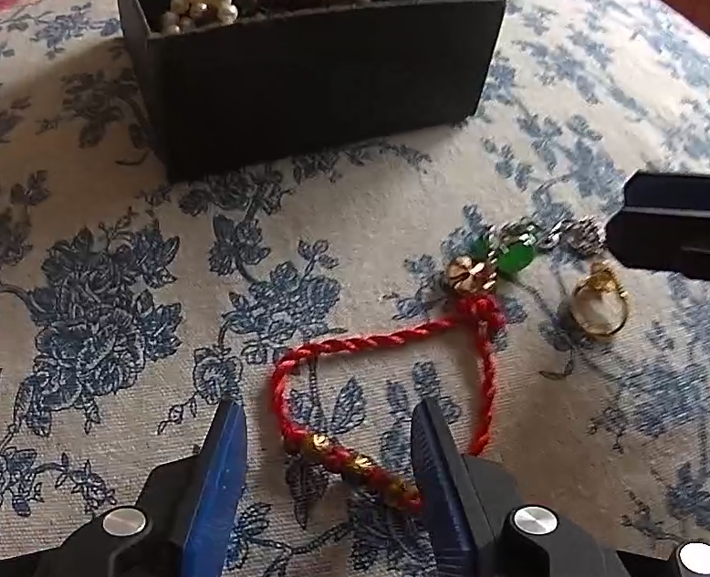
Q1. Which one is more in the foreground, the spot at [592, 439] or the spot at [222, 466]?
[A] the spot at [592, 439]
[B] the spot at [222, 466]
A1. B

Q2. Which one is more in the foreground, the spot at [253, 134] or the spot at [83, 291]?
[A] the spot at [83, 291]
[B] the spot at [253, 134]
A2. A

Q3. Which one is more in the foreground, the spot at [224, 391] or the spot at [411, 240]?
[A] the spot at [224, 391]
[B] the spot at [411, 240]
A3. A

